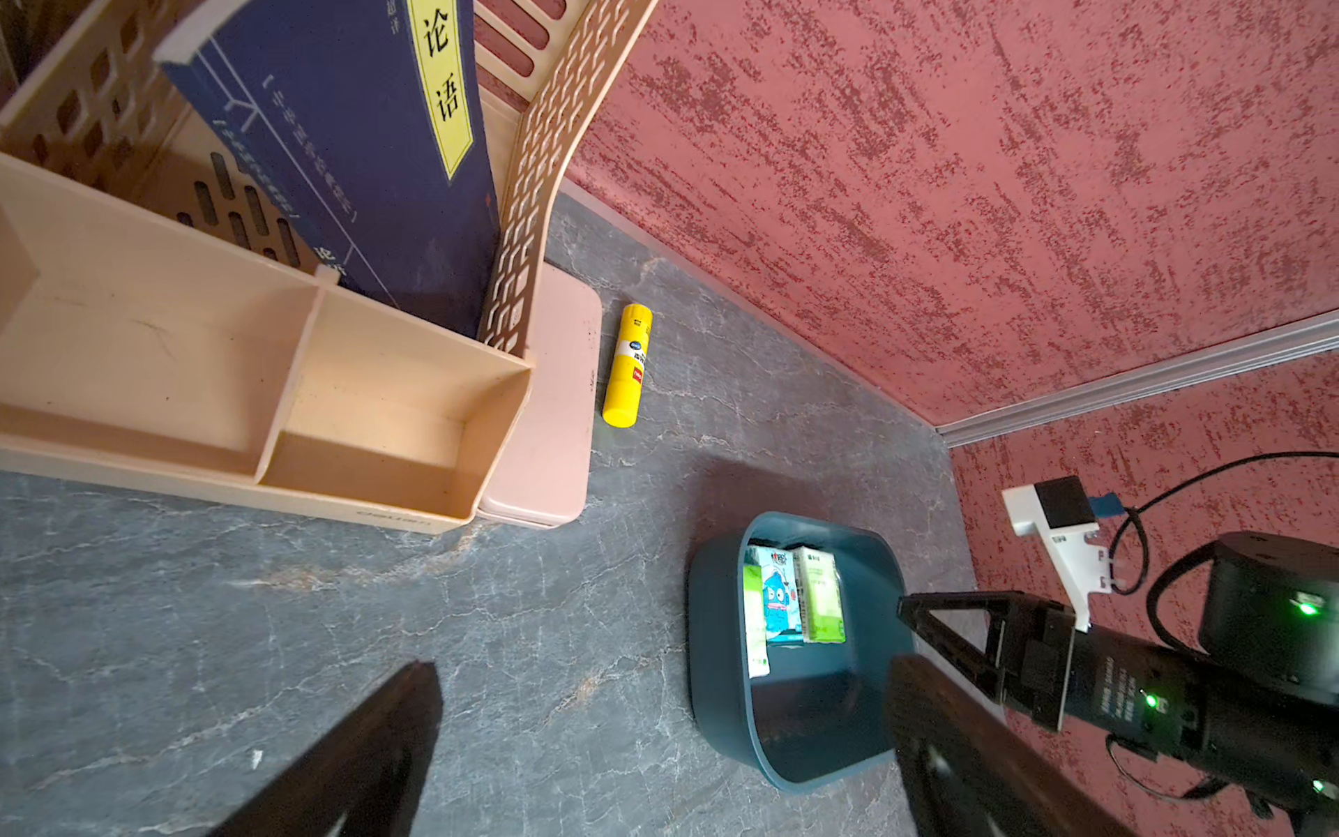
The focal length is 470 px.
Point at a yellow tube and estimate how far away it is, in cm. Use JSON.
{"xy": [634, 333], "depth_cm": 37.1}
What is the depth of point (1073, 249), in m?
0.496
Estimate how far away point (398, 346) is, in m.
0.198
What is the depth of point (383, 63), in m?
0.171
